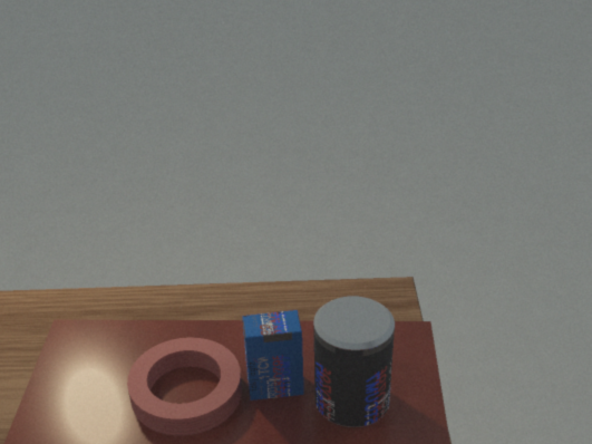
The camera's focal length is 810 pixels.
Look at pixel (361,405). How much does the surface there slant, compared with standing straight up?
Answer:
0°
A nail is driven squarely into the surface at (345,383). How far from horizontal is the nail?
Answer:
0°
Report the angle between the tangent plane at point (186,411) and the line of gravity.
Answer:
90°
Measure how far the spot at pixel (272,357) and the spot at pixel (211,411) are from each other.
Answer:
79 millimeters
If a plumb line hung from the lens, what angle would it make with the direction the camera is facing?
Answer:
56°
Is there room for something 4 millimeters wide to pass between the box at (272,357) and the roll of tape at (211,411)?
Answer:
yes
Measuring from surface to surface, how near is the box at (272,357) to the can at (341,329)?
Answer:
12 millimeters
